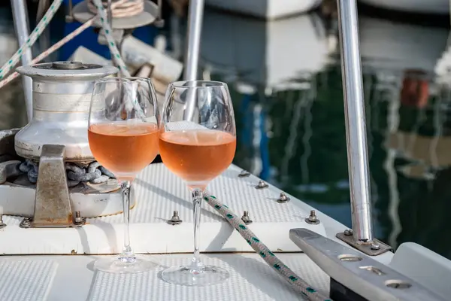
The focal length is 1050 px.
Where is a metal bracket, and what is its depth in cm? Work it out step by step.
Pixel: (52, 193)
Opposite edges: (52, 144), (52, 227)
Apparent size = 227 − 144 = 83 px
True size ≈ 9.5 cm
Distance = focal length × true size ÷ apparent size = 1050 × 9.5 ÷ 83 = 120.2 cm
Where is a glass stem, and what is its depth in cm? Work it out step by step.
Pixel: (196, 226)
Opposite edges: (196, 268), (197, 188)
Apparent size = √((197 − 196)² + (268 − 188)²) = 80 px
True size ≈ 8.5 cm
Distance = focal length × true size ÷ apparent size = 1050 × 8.5 ÷ 80 = 111.6 cm
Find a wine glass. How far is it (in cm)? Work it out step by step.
Pixel: (197, 157)
Opposite edges: (194, 285), (198, 80)
Apparent size = √((198 − 194)² + (285 − 80)²) = 205 px
True size ≈ 21.2 cm
Distance = focal length × true size ÷ apparent size = 1050 × 21.2 ÷ 205 = 108.6 cm
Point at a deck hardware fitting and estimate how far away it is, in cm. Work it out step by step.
Pixel: (364, 244)
Opposite edges: (336, 235), (389, 250)
Apparent size = √((389 − 336)² + (250 − 235)²) = 55 px
True size ≈ 6.5 cm
Distance = focal length × true size ÷ apparent size = 1050 × 6.5 ÷ 55 = 124.1 cm
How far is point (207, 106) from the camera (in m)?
1.084
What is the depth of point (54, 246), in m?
1.188
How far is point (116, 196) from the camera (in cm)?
123.6
